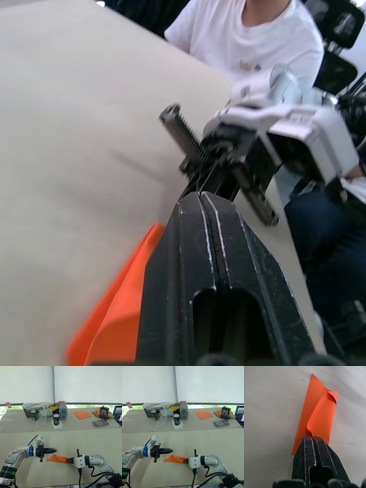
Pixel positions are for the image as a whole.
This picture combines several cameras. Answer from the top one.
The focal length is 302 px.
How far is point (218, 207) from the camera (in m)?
0.078
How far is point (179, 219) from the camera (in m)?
0.075
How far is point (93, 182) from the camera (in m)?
0.204
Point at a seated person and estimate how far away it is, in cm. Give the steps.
Location: (246, 37)
Edges: (169, 27), (323, 45)
Apparent span = sqrt((323 - 169)^2 + (45 - 27)^2) = 155 px
Physical span: about 46.0 cm
Distance = focal length * physical span / apparent span = 302 * 46.0 / 155 = 89.6 cm
